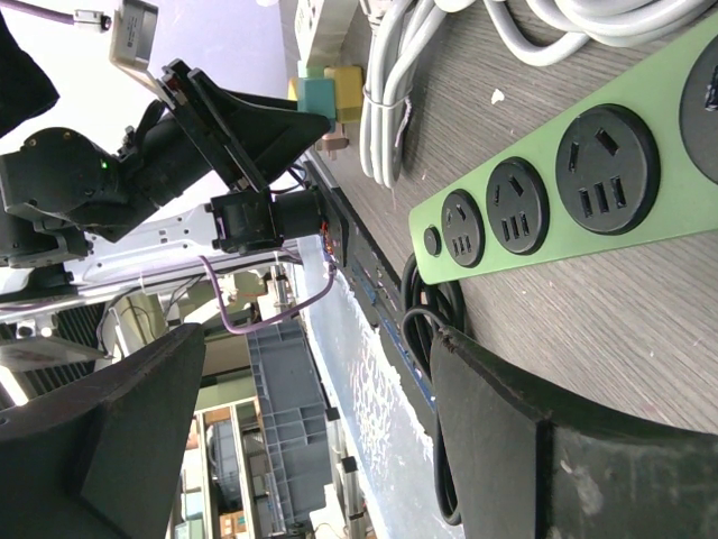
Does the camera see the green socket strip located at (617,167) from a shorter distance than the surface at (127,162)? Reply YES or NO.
YES
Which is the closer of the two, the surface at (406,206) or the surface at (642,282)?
surface at (642,282)
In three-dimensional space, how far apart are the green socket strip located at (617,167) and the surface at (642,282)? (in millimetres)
61
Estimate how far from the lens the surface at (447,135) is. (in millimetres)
293
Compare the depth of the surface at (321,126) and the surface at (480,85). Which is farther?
surface at (321,126)
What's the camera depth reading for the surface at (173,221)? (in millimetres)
586
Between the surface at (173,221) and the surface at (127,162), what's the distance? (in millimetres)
238
